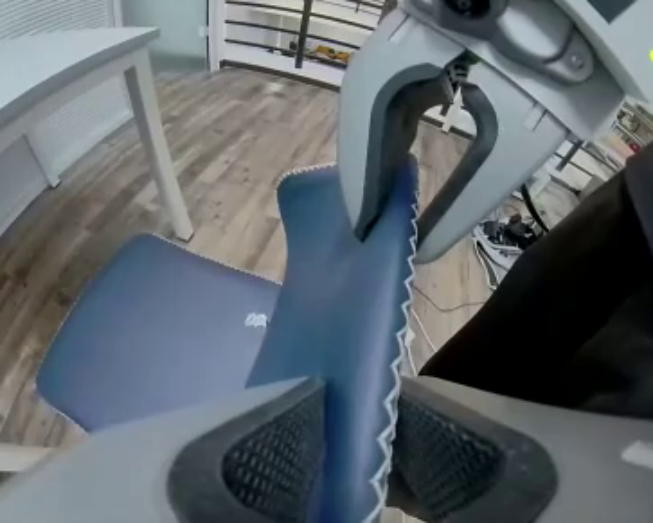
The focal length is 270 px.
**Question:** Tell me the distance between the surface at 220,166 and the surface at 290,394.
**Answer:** 1465 millimetres

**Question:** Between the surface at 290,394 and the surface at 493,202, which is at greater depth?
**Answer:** The surface at 493,202

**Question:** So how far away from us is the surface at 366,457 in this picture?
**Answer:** 74 millimetres

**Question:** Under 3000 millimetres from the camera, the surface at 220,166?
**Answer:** Yes

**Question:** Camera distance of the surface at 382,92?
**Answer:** 103 millimetres

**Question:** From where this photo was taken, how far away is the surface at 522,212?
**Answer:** 1458 millimetres

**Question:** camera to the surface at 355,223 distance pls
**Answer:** 136 millimetres

